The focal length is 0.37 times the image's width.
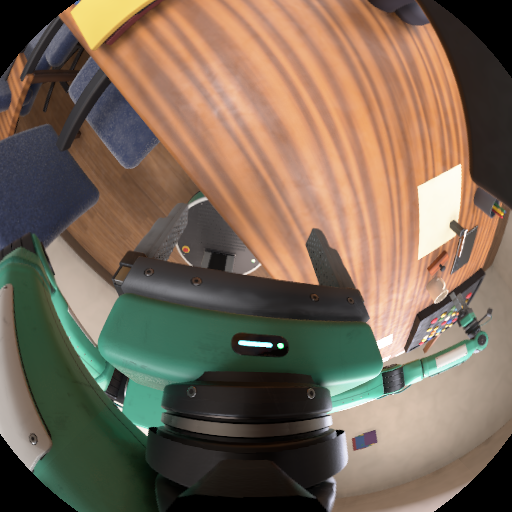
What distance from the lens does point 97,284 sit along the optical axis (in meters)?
1.444

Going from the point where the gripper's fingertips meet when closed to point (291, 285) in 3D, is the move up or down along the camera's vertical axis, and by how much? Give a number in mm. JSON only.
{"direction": "down", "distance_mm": 41}

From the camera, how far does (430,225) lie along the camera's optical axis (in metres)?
0.433

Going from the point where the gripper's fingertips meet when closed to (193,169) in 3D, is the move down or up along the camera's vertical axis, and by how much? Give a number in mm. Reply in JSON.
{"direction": "up", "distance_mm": 159}

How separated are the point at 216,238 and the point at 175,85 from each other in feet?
2.745

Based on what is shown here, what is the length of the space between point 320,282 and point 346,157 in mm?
347

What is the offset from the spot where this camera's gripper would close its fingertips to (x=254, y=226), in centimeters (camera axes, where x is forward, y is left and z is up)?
(29.3, -0.1, 4.4)

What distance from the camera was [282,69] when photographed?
22.7 cm

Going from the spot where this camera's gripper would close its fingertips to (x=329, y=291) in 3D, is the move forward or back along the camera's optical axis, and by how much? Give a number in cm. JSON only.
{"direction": "back", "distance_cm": 7.9}

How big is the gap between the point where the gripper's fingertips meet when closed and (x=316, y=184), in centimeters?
29.4

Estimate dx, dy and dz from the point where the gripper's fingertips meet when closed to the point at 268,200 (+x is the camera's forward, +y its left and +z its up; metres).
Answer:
(0.249, -0.033, 0.098)

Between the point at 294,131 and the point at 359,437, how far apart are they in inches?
152.17

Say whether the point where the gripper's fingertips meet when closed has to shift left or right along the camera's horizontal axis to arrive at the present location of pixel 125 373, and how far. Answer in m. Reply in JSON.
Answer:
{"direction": "left", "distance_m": 0.044}

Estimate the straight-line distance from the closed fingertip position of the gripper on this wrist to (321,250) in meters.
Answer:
0.065

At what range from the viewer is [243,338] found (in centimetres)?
5.6

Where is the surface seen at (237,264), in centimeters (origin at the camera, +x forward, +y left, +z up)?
(116.1, 11.5, -5.3)

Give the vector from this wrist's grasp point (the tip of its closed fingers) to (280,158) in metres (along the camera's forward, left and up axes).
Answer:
(0.188, -0.056, 0.174)

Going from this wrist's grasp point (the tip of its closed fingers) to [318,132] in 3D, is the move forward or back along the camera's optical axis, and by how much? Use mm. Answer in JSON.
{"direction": "forward", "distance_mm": 148}

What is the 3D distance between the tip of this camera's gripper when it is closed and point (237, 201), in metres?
0.271

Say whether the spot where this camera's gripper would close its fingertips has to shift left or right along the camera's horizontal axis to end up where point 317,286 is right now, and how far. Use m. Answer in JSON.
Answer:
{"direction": "right", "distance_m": 0.034}
